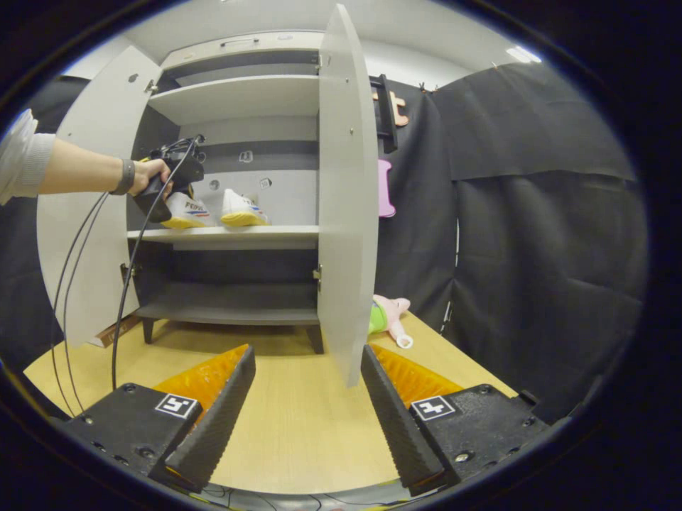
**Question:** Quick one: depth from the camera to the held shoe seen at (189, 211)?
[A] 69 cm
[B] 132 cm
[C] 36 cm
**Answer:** C

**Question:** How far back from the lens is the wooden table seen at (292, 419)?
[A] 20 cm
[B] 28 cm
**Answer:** B

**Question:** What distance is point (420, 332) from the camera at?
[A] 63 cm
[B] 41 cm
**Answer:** A

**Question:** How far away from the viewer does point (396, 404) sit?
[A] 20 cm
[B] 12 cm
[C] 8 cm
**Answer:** C

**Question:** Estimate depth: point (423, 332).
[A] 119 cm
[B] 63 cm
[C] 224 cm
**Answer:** B

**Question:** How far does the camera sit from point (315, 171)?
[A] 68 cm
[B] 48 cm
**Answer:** A

